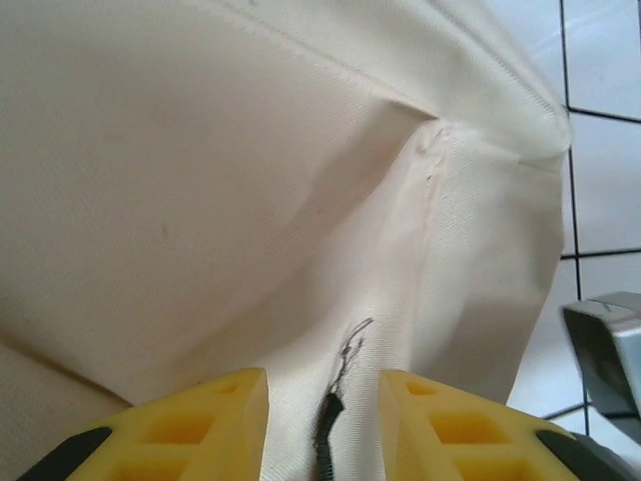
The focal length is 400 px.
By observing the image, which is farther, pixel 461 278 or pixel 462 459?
pixel 461 278

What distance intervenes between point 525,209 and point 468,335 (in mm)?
87

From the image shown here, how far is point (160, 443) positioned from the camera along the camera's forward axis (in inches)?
2.45

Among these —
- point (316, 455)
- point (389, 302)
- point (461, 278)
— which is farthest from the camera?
point (461, 278)

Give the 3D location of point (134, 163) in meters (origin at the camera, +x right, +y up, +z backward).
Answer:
(-0.070, 0.030, -0.149)

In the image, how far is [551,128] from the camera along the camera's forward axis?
0.830ft

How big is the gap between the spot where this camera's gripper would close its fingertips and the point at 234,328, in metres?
0.078

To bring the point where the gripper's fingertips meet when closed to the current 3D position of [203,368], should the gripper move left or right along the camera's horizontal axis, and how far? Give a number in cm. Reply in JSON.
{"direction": "left", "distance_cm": 4.7}

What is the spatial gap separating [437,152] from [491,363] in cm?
12.6

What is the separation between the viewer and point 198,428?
73 millimetres

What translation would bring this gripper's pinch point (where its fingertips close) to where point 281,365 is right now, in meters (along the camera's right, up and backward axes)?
(-0.017, -0.017, -0.073)

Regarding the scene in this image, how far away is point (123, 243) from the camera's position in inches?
5.77

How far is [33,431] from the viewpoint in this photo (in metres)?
0.133

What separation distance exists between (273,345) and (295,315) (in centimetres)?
1.6

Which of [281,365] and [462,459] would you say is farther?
[281,365]

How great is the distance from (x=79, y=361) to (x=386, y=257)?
138 millimetres

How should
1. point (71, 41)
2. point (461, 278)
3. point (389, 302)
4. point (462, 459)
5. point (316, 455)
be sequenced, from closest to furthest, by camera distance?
1. point (462, 459)
2. point (71, 41)
3. point (316, 455)
4. point (389, 302)
5. point (461, 278)

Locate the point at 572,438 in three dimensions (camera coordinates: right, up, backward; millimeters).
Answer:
(40, -31, -61)

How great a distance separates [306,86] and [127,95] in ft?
0.252

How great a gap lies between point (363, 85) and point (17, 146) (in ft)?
0.486

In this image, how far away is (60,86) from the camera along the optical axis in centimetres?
13.9

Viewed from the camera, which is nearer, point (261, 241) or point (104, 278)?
point (104, 278)

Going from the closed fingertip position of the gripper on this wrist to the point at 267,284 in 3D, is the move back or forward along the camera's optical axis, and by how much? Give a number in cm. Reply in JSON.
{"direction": "forward", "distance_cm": 7.6}

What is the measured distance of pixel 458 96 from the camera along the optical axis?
8.74 inches

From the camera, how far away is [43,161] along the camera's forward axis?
137mm

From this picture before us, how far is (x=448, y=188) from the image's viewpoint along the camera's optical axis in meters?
0.220

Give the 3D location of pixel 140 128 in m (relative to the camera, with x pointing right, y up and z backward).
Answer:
(-0.068, 0.044, -0.151)
